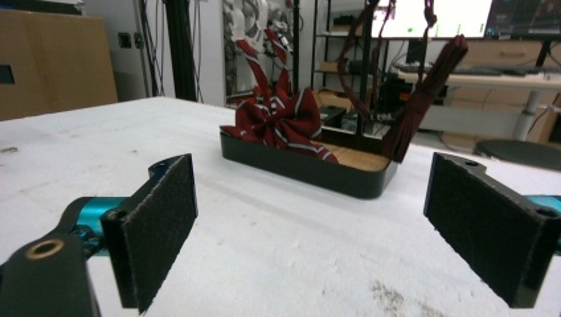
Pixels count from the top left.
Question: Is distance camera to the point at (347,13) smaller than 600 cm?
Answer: yes

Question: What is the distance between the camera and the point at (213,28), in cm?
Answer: Looks like 235.8 cm.

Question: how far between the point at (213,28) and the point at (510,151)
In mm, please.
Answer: About 2185 mm apart.

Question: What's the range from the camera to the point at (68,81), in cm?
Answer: Approximately 156.6 cm.

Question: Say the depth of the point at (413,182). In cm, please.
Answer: Close to 30.3 cm.

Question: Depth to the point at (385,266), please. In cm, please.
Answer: I'd estimate 19.1 cm.

